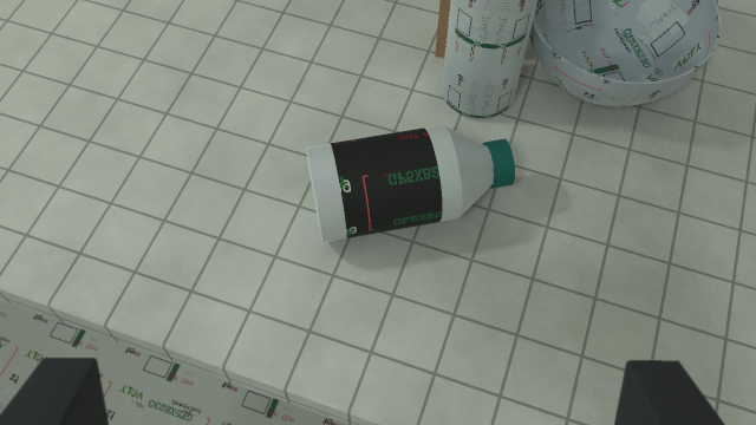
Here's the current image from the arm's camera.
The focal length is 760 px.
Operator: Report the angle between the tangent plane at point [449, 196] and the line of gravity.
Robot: 29°
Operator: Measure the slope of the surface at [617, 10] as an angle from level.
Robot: 52°
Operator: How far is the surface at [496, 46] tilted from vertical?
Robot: 0°
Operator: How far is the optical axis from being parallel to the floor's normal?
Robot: 30°
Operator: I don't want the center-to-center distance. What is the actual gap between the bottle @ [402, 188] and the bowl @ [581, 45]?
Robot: 2.4 in
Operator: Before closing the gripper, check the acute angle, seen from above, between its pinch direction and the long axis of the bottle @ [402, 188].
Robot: 11°
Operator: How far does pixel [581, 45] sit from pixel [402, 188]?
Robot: 8.3 in
